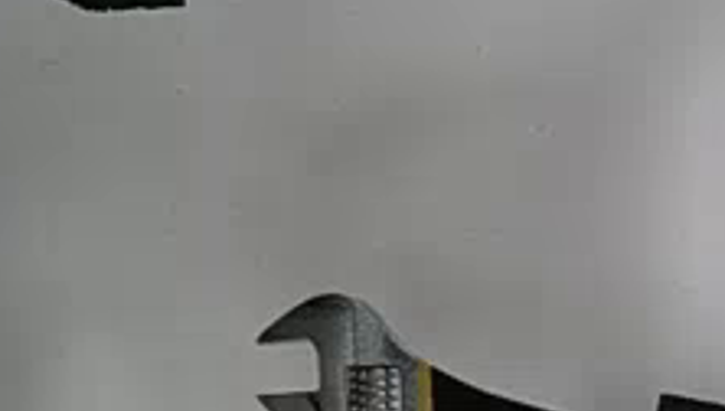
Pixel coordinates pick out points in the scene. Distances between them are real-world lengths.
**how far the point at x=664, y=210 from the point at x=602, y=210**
36 mm

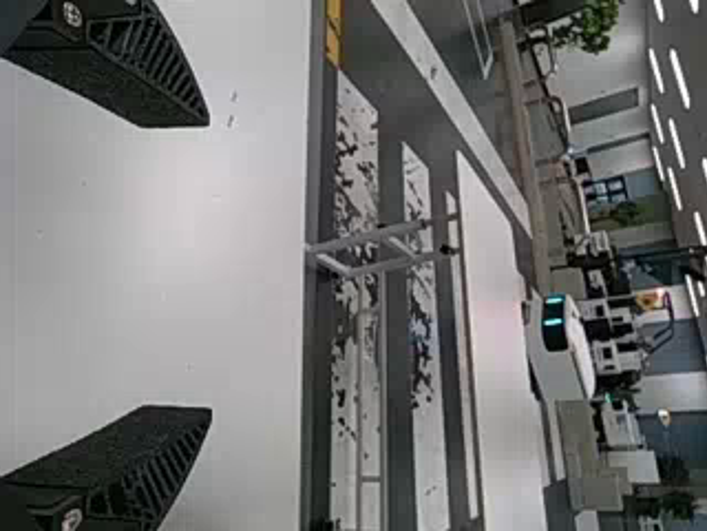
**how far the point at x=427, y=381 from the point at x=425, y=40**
2683 mm

